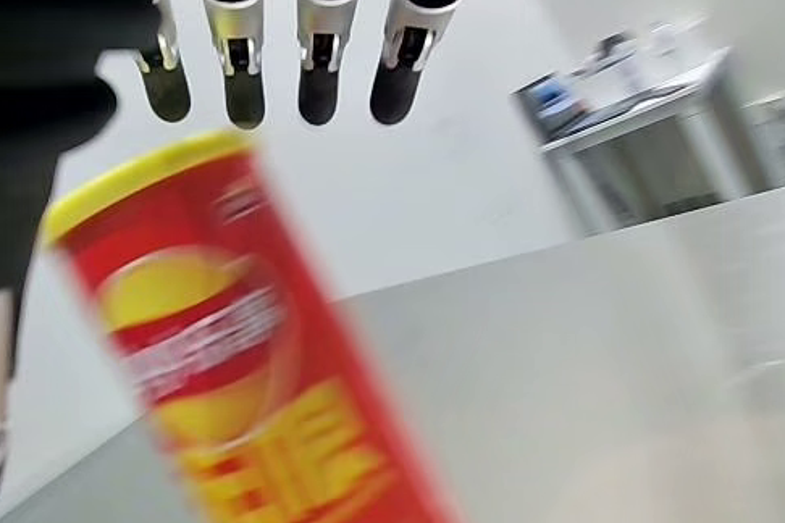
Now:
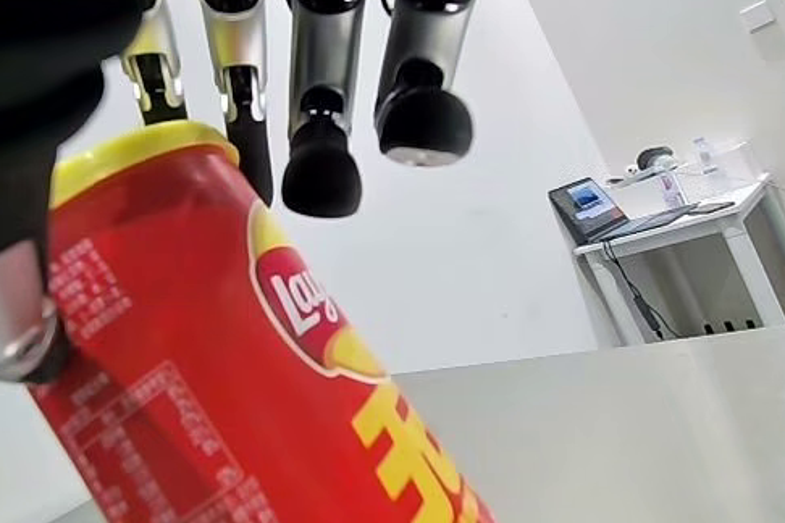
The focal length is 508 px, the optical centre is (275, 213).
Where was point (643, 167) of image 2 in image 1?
[603, 56]
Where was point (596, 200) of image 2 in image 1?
[559, 96]
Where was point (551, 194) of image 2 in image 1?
[515, 95]
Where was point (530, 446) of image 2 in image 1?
[508, 345]
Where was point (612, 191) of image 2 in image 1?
[574, 84]
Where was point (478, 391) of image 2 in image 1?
[458, 300]
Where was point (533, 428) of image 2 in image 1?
[510, 328]
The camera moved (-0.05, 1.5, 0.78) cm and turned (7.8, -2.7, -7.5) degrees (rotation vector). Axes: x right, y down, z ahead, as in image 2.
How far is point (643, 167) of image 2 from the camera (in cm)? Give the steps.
In image 1: (603, 56)
Lens distortion: small
Corrected for the turn = (603, 56) rotated by (-7.8, 2.7, 7.5) degrees = (642, 170)
Disparity in y = 170 - 167 = 3 px, too small to triangulate
Depth: about 175.9 cm
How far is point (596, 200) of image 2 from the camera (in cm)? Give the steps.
In image 1: (559, 96)
Lens distortion: small
Corrected for the turn = (559, 96) rotated by (-7.8, 2.7, 7.5) degrees = (595, 204)
Disparity in y = 204 - 200 = 4 px, too small to triangulate
Depth: about 168.2 cm
